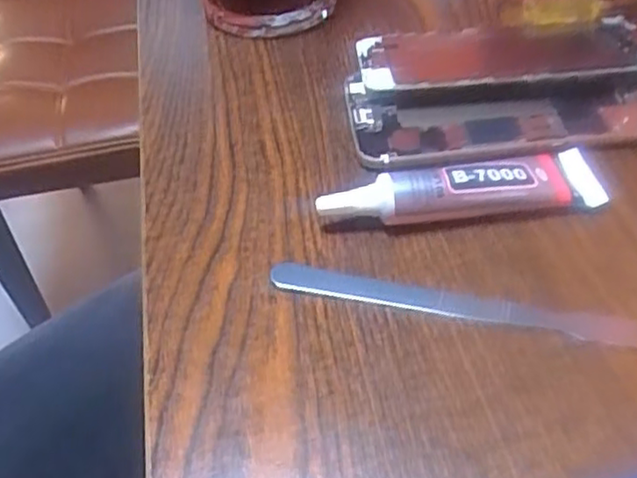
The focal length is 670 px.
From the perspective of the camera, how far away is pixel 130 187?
134.3 centimetres

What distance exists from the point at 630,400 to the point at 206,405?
125mm

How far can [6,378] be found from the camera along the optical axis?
0.417 metres

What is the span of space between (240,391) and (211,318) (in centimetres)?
3.1

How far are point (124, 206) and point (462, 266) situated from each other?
1.220 metres

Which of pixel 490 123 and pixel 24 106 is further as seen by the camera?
pixel 24 106

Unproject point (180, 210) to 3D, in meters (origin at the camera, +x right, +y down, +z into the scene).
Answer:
(-0.054, -0.011, 0.265)

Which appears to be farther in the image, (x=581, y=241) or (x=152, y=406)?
(x=581, y=241)

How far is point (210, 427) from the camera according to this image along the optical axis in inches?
7.82

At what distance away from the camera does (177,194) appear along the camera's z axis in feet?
0.893

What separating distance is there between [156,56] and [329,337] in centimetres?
20.7

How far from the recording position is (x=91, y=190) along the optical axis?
135.7cm

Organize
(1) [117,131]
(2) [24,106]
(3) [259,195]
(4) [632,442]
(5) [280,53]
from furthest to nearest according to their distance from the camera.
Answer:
(2) [24,106] > (1) [117,131] > (5) [280,53] > (3) [259,195] > (4) [632,442]

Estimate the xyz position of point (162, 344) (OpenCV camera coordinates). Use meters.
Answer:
(-0.051, 0.034, 0.221)

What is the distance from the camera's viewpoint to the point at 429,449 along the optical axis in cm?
18.9

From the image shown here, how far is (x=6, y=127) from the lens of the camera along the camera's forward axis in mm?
981

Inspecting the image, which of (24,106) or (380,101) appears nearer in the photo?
(380,101)

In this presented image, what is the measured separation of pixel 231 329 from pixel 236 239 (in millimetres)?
42

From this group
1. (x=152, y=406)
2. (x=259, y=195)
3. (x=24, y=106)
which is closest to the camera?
(x=152, y=406)

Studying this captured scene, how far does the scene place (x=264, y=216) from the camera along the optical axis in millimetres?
260

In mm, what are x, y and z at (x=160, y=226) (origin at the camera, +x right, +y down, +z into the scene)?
(-61, -5, 261)

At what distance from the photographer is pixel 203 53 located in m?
0.356

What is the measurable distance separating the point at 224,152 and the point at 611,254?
0.520 ft
